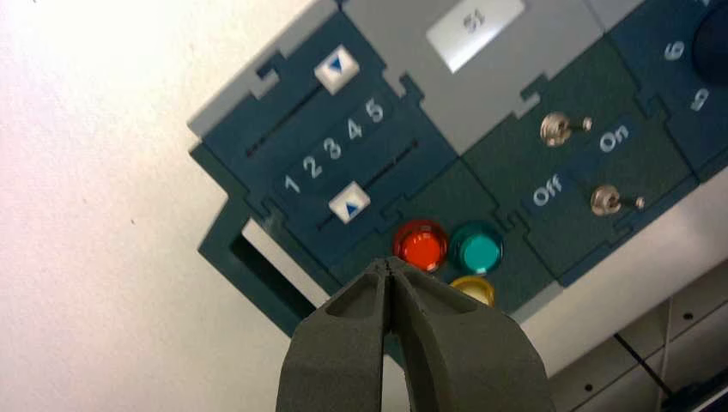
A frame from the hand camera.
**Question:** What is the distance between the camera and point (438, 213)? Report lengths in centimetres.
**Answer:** 21.2 cm

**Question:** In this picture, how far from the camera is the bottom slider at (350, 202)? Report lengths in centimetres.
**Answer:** 20.4 cm

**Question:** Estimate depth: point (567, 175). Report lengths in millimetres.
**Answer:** 211 mm

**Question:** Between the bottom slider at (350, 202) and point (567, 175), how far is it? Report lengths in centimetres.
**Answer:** 12.5 cm

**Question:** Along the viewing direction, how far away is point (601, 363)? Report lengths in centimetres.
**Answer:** 34.8 cm

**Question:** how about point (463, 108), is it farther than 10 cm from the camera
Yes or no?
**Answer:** Yes

